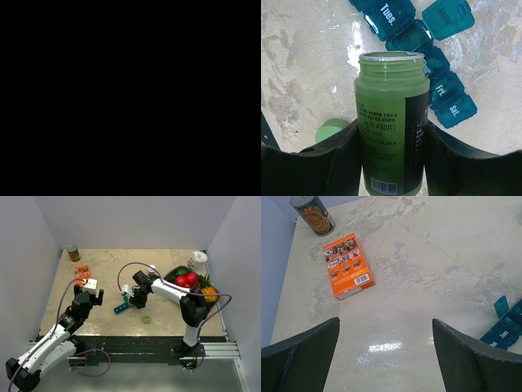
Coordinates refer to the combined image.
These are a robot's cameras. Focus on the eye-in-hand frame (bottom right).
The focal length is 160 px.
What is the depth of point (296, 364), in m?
0.082
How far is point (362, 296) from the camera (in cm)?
38.9
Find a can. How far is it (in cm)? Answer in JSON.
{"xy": [313, 214], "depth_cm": 44.0}
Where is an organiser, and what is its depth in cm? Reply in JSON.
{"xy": [506, 326], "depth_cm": 27.9}
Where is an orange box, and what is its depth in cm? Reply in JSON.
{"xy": [347, 265], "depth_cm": 40.5}
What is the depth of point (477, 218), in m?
0.417
